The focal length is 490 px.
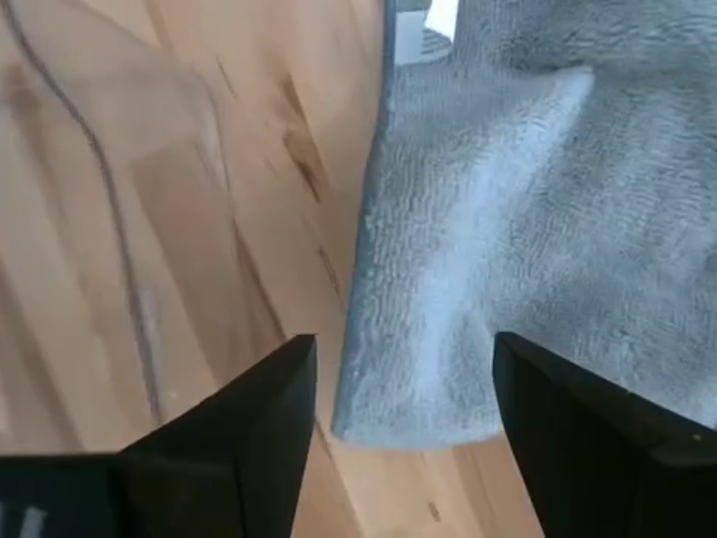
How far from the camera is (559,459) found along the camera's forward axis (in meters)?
0.077

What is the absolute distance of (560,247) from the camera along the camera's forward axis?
187 mm

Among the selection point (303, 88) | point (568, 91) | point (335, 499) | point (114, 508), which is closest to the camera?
point (114, 508)

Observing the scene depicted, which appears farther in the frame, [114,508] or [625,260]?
[625,260]

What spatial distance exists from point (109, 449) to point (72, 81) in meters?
0.182

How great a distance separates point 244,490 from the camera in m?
0.060

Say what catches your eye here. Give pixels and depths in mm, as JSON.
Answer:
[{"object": "grey towel", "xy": [580, 224], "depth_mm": 184}]

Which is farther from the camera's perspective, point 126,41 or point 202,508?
point 126,41

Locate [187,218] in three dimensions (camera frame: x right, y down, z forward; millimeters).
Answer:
(-77, -23, 220)

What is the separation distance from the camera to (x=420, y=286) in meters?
0.170

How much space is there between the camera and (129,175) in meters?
0.222

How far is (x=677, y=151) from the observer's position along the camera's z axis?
6.81 inches

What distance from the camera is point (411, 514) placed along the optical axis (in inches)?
8.81

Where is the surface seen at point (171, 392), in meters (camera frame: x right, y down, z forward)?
(-0.092, 0.061, 0.238)

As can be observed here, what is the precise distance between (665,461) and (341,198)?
16.4 centimetres

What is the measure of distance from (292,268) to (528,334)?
10.2cm

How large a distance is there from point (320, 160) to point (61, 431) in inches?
7.88

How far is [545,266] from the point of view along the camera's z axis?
0.189m
